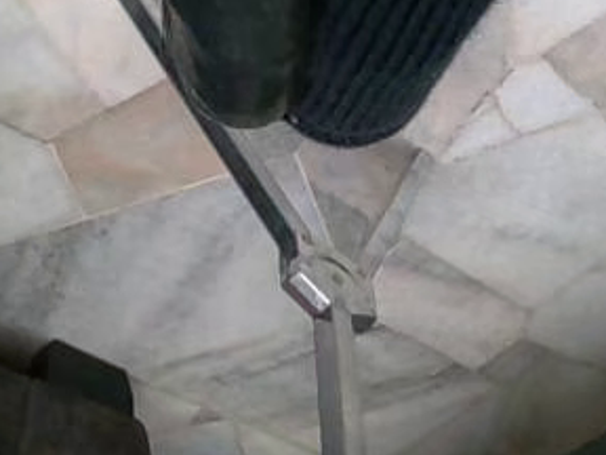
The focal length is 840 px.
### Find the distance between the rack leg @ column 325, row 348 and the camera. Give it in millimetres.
568 millimeters

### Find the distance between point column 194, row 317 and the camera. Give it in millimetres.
1073 millimeters

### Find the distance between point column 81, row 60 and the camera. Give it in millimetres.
807 millimeters

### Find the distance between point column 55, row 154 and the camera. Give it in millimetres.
879 millimeters

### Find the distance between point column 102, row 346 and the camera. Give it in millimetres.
1089 millimeters

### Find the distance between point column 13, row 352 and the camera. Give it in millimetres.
1078 millimeters

